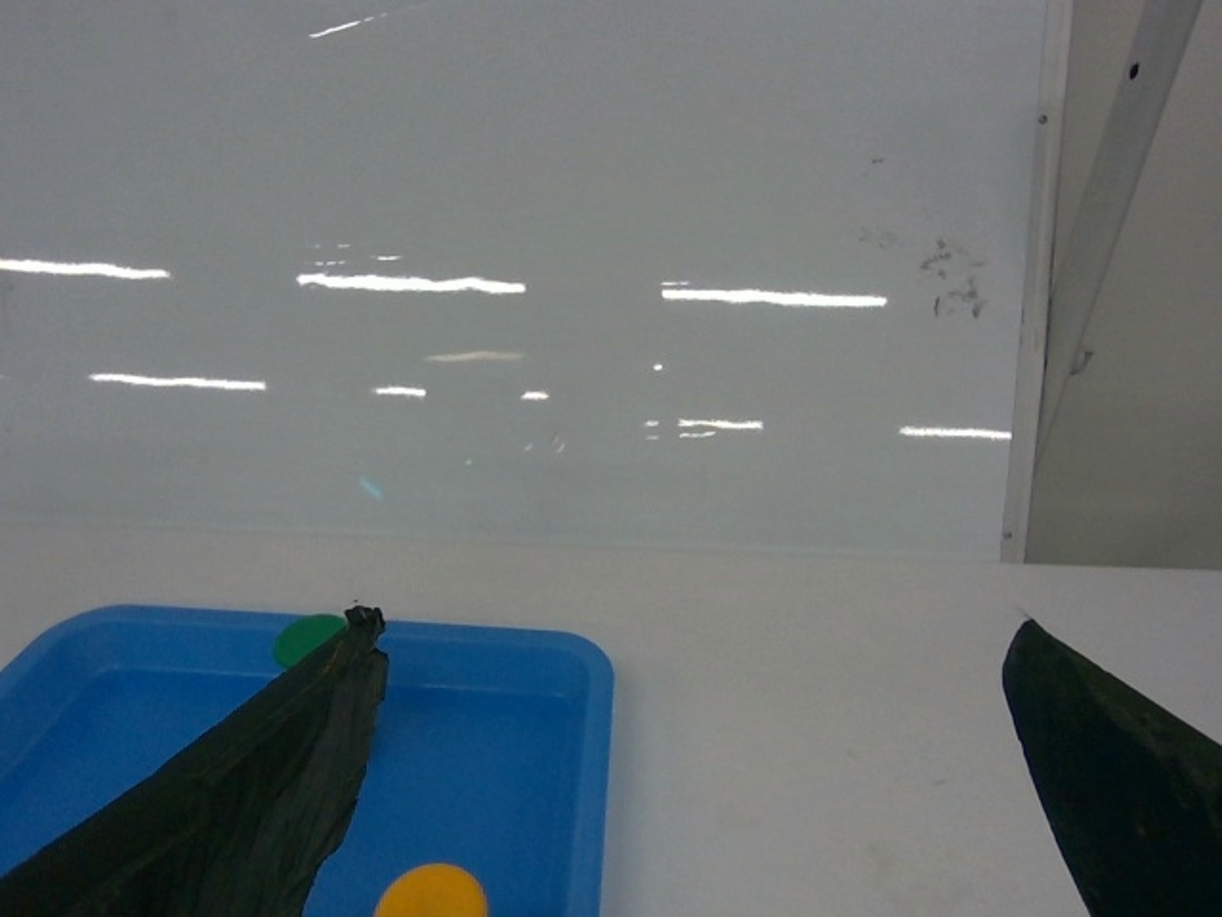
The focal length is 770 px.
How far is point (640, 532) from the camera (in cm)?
60.2
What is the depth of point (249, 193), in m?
0.563
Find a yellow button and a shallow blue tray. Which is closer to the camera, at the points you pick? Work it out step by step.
Yellow button: pixel (440, 889), depth ≈ 27.1 cm
Shallow blue tray: pixel (485, 782), depth ≈ 39.5 cm
Compare the depths: 27.1 < 39.5
Answer: yellow button
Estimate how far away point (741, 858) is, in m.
0.371
